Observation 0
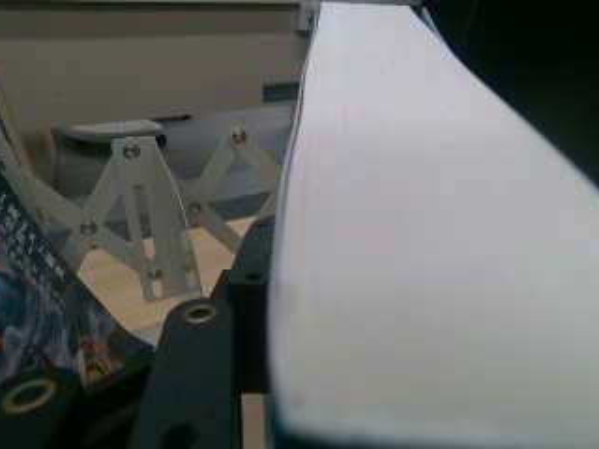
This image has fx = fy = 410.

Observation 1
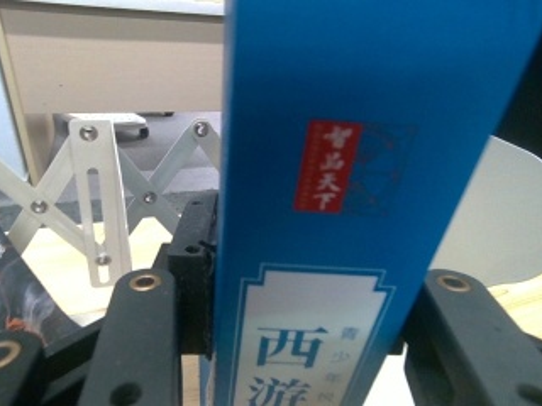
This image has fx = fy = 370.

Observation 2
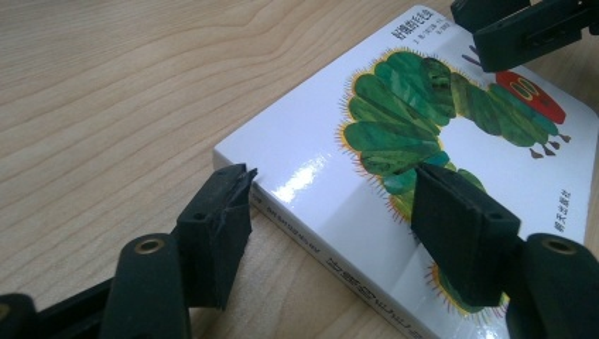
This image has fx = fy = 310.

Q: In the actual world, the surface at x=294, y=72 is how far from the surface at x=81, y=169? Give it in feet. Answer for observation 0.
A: 3.2
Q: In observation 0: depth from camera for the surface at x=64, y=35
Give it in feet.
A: 3.8
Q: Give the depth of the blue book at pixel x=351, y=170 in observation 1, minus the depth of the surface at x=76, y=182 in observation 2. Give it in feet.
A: -0.2
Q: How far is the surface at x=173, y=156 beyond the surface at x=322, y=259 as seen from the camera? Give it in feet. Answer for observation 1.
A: 0.6
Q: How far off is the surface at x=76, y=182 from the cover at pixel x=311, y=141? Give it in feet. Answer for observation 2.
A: 0.3
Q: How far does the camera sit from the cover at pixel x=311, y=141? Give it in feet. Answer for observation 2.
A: 0.3
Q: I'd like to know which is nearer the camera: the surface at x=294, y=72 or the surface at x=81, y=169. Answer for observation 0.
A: surface at x=294, y=72
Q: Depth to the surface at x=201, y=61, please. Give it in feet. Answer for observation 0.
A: 4.4
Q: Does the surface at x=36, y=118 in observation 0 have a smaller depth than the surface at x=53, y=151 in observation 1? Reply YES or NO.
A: YES
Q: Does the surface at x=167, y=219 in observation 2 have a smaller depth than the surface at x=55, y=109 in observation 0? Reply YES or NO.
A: YES
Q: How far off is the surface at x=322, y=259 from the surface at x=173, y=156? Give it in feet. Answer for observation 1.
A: 0.6
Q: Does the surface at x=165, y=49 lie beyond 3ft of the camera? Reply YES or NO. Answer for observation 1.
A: YES
